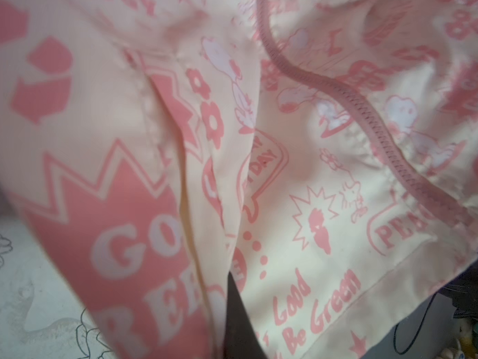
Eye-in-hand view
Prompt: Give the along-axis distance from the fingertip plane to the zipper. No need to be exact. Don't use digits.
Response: six centimetres

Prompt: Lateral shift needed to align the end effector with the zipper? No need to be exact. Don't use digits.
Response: ten centimetres right

